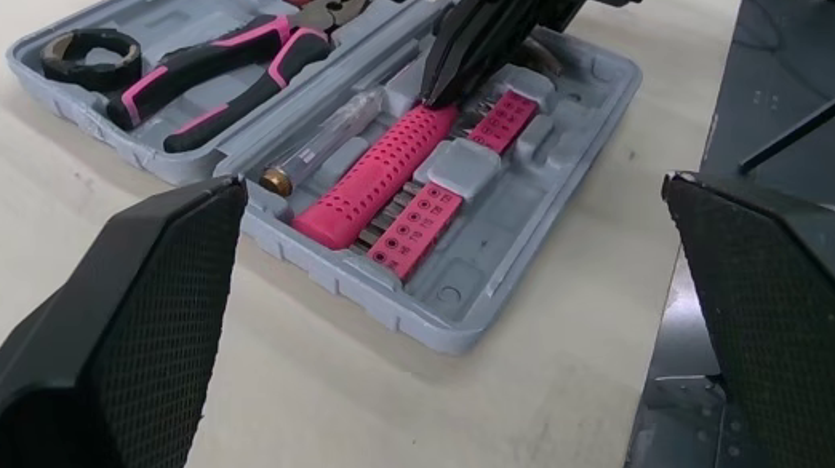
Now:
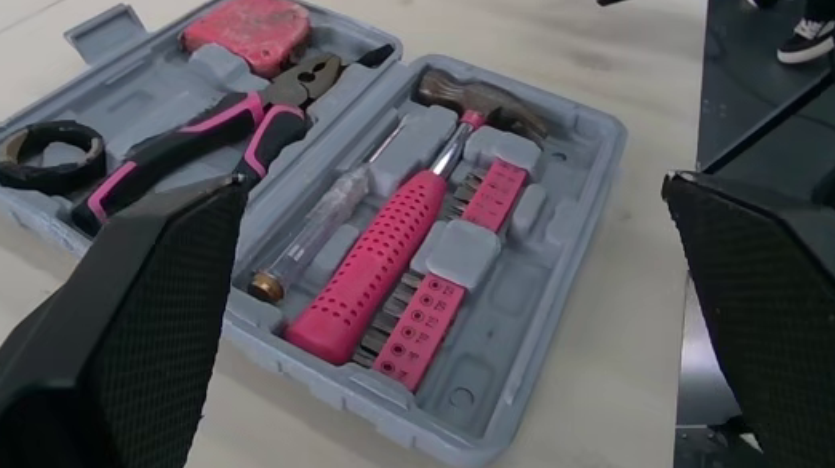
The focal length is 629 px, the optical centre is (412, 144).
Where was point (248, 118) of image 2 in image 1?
[275, 38]
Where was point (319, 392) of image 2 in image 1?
[315, 274]
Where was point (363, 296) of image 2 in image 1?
[367, 197]
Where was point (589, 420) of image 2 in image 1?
[569, 327]
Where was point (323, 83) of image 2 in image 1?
[350, 13]
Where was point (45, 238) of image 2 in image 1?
[82, 127]
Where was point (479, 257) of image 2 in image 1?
[479, 172]
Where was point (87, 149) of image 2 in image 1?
[124, 54]
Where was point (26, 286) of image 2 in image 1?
[63, 168]
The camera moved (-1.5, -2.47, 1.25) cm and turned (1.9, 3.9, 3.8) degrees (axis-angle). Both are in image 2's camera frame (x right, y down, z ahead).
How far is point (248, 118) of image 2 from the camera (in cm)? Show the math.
Match in image 1: (275, 38)
Lens distortion: small
Without the rotation = (275, 38) rotated by (-1.9, -3.9, -3.8) degrees = (224, 68)
Shift in y = 68 - 118 = -50 px
Pixels from centre = 68 - 144 = -76 px
Depth = (focal length * move down - pixels from centre * move ahead) / shift = (629 * (-2.47) - (-76) * 1.25) / (-50) = (-1553.63 - (-95)) / (-50) = -1458.63 / (-50) = 29.2 cm
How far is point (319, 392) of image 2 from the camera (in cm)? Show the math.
Match in image 1: (315, 274)
Lens distortion: small
Without the rotation = (315, 274) rotated by (-1.9, -3.9, -3.8) degrees = (280, 305)
Shift in y = 305 - 392 = -87 px
Pixels from centre = 305 - 144 = 161 px
Depth = (focal length * move down - pixels from centre * move ahead) / shift = (629 * (-2.47) - 161 * 1.25) / (-87) = (-1553.63 - 201.25) / (-87) = -1754.88 / (-87) = 20.2 cm
